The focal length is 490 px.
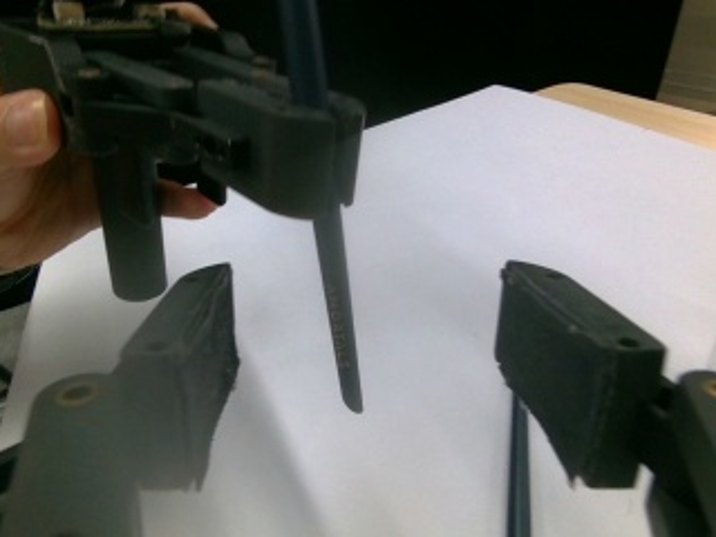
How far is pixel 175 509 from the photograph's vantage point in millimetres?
200

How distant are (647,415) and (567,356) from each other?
14 millimetres

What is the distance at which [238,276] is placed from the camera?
0.332 metres

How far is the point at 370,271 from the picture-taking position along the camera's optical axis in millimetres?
314

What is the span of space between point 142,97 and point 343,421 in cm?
16.3

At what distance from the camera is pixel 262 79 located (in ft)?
0.465

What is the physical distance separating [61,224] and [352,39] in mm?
979

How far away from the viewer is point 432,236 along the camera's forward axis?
0.336 m

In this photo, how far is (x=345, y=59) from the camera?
1066 mm

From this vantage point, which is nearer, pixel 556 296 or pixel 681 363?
pixel 556 296

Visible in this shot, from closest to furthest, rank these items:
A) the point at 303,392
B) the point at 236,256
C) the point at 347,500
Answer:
the point at 347,500, the point at 303,392, the point at 236,256

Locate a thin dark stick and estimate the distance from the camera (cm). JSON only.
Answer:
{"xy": [517, 470], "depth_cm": 19.1}

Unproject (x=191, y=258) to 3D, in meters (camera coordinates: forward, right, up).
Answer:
(0.362, -0.127, 0.008)

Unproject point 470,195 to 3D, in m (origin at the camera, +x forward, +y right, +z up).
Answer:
(0.370, 0.084, 0.055)

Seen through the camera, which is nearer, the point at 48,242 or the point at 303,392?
the point at 48,242

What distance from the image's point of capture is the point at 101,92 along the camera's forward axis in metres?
0.114

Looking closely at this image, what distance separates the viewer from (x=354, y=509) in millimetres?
191

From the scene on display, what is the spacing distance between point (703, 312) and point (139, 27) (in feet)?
0.903
